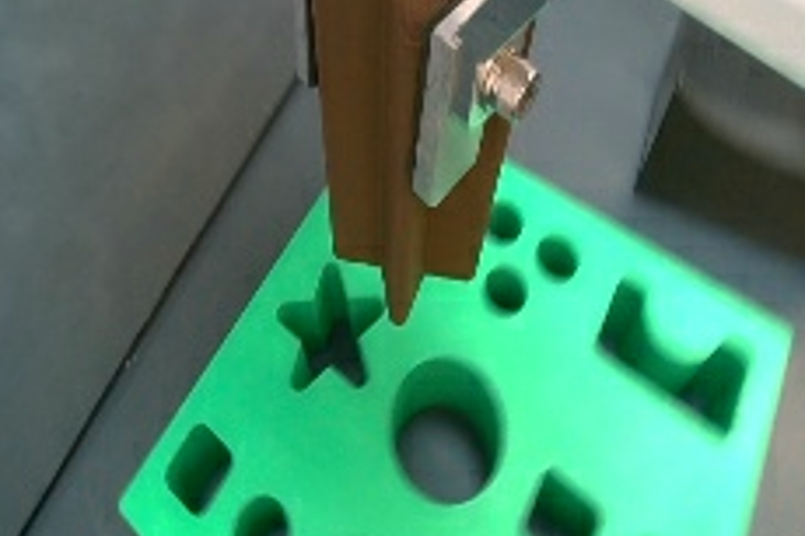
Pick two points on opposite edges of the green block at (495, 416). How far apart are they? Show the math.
Physical size ≈ 27.4 cm
Edge pixels: (176, 416), (771, 416)
Size in the image = 771 - 176 = 595 px
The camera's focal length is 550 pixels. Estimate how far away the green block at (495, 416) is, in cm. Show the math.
Distance from the camera = focal length · physical size / size in the image = 550 · 27.4 / 595 = 25.3 cm
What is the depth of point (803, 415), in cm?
28.6
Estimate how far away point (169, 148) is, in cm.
35.8
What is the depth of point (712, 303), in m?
0.266
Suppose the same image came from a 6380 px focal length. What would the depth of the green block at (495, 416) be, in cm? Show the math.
Distance from the camera = focal length · physical size / size in the image = 6380 · 27.4 / 595 = 293.8 cm
